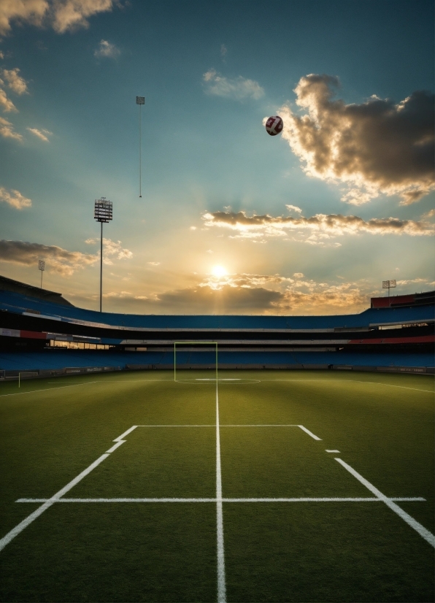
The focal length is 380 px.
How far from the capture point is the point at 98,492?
6.60 meters

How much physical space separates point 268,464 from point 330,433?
156 inches

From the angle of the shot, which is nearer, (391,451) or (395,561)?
(395,561)

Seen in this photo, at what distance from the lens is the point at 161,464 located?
324 inches

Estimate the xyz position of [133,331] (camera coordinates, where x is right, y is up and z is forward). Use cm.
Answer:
(-1500, -526, 6700)

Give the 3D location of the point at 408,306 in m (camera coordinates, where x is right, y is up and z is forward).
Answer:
(31.37, -0.78, 61.88)

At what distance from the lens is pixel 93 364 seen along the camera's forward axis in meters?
53.0

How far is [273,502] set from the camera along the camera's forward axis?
616 cm

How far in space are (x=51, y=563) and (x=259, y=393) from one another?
1933 centimetres

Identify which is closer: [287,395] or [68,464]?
[68,464]

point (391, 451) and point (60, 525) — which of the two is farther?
point (391, 451)

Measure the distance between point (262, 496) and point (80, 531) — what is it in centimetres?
292

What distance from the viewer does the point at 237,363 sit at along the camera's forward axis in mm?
61188

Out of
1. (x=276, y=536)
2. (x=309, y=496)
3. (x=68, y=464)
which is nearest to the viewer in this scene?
(x=276, y=536)

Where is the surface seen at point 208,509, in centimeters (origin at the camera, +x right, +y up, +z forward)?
(-14, -325, 589)

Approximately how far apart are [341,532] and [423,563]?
1.04 meters

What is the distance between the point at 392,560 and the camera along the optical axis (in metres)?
4.49

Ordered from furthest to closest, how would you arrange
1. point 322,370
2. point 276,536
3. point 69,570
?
1. point 322,370
2. point 276,536
3. point 69,570

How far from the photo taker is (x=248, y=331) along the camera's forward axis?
67.4m

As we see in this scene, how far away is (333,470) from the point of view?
786cm

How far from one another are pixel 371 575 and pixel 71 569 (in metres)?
3.39

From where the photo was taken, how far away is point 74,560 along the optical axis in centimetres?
448

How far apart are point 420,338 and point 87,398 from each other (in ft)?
161
